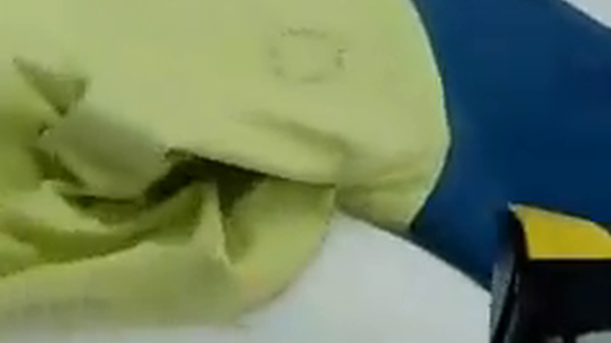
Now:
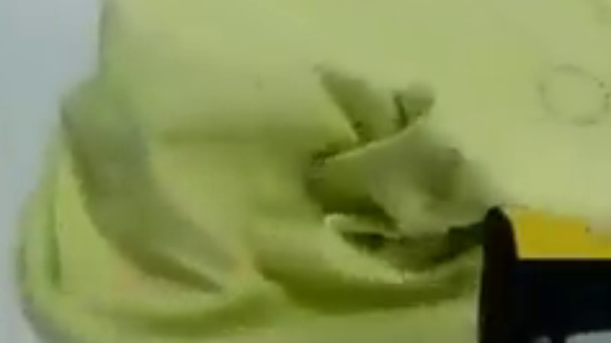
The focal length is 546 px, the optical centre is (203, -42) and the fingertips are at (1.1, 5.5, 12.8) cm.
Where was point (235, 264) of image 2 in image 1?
out of view
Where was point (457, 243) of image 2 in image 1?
[154, 196]
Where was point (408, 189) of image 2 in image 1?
[89, 152]
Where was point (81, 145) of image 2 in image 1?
out of view
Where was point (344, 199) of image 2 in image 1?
[57, 170]
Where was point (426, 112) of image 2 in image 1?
[87, 90]
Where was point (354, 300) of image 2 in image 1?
[79, 252]
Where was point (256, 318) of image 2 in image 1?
[6, 272]
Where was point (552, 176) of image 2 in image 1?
[271, 132]
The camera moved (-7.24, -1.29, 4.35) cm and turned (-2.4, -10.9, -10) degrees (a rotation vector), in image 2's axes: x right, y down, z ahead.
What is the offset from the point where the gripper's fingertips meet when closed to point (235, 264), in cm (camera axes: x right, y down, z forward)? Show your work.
In image 1: out of view, so can't triangulate
Depth by eye ≈ 14.8 cm
Right of the camera ≈ 1.0 cm
Down from the camera ≈ 9.3 cm
Offset = (right, down, depth) - fingertips = (1.0, 9.3, 14.8) - (1.1, 5.5, 12.8) = (-0.1, 3.8, 2.0) cm
If I closed now, would that point be between the fingertips? no
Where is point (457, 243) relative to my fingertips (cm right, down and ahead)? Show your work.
In image 1: (154, 196)
Lens distortion: too large to triangulate
Depth by eye ≈ 13.6 cm
Right of the camera ≈ 7.7 cm
Down from the camera ≈ 8.6 cm
Offset = (right, down, depth) - fingertips = (7.7, 8.6, 13.6) - (1.1, 5.5, 12.8) = (6.6, 3.1, 0.8) cm
If I closed now, would that point be between the fingertips? no
